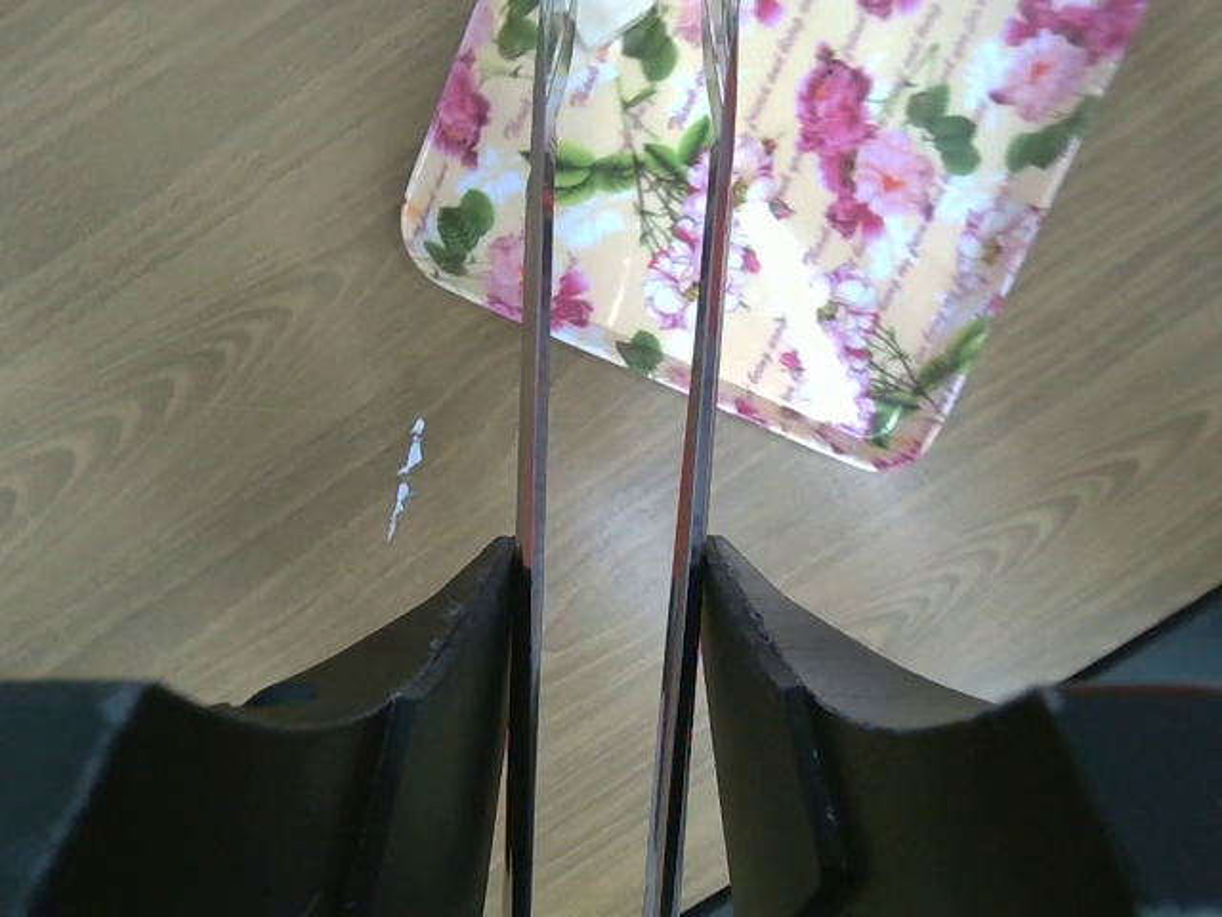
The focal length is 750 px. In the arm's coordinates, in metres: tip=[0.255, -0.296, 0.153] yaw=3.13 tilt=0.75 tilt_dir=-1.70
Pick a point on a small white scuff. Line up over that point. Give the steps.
Small white scuff: pixel (413, 459)
Spot straight below the gripper: (574, 461)
Gap right in the picture ≈ -0.061 m
Gap up in the picture ≈ 0.002 m
Picture right, in the arm's axes = (cos(yaw), sin(yaw)) = (cos(3.13), sin(3.13)) = (-1.000, 0.012)
Picture up, in the arm's axes = (-sin(yaw), cos(yaw)) = (-0.012, -1.000)
Move = gap right · picture right + gap up · picture up = -0.061 · (-1.000, 0.012) + 0.002 · (-0.012, -1.000) = (0.061, -0.003) m
New position = tip + move = (0.255, -0.296) + (0.061, -0.003) = (0.316, -0.299) m
Length of the move = √(0.061² + (-0.003)²) = 0.061 m
Lined up to begin with (within 0.02 m)? 0.061 ≥ 0.02, so no
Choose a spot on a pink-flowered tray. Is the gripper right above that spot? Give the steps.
Pink-flowered tray: pixel (909, 128)
Spot straight below the gripper: (574, 461)
Gap right in the picture ≈ 0.127 m
Gap up in the picture ≈ 0.123 m
Picture right, in the arm's axes = (cos(yaw), sin(yaw)) = (cos(3.13), sin(3.13)) = (-1.000, 0.012)
Picture up, in the arm's axes = (-sin(yaw), cos(yaw)) = (-0.012, -1.000)
Move = gap right · picture right + gap up · picture up = 0.127 · (-1.000, 0.012) + 0.123 · (-0.012, -1.000) = (-0.128, -0.121) m
New position = tip + move = (0.255, -0.296) + (-0.128, -0.121) = (0.127, -0.417) m
Length of the move = √((-0.128)² + (-0.121)²) = 0.176 m
Lined up (within 0.02 m)? 0.176 ≥ 0.02, so no
